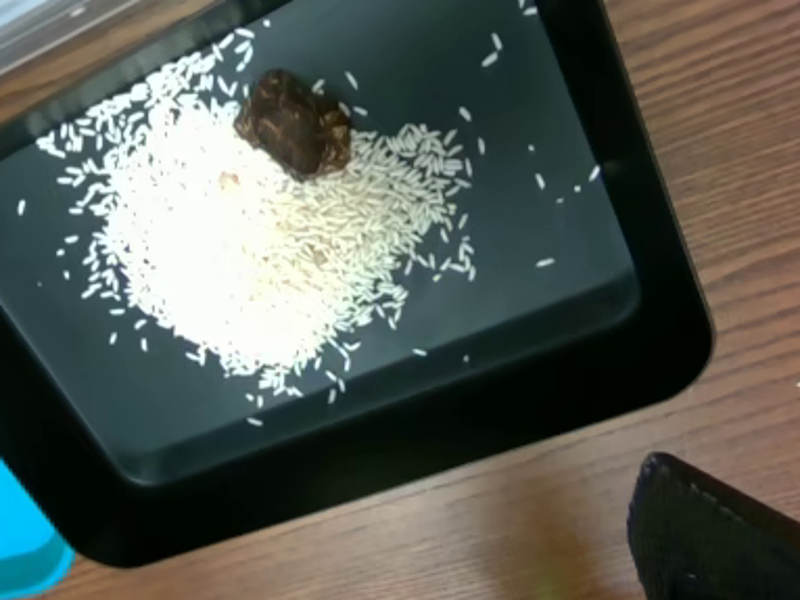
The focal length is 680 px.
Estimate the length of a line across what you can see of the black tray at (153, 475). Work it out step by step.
Actual size ≈ 19.4 cm
Opposite edges: (190, 22), (354, 496)
Apparent size = √((354 − 190)² + (496 − 22)²) = 502 px
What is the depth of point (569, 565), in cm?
32.1
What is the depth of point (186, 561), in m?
0.347
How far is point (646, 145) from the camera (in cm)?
20.5
